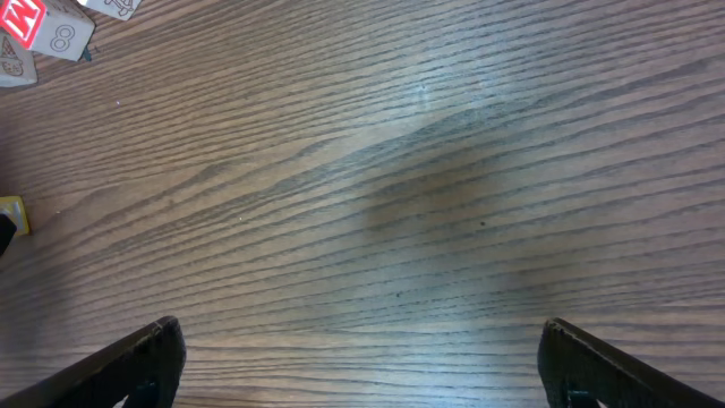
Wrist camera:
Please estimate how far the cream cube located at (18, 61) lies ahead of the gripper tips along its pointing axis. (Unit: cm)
Around 20.0 cm.

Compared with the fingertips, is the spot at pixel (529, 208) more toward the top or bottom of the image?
Top.

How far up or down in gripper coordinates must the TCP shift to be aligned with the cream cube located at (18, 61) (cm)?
Up: 5.5 cm.

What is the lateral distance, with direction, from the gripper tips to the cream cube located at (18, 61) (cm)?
Left: 24.0 cm.

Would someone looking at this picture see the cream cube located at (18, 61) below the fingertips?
No.

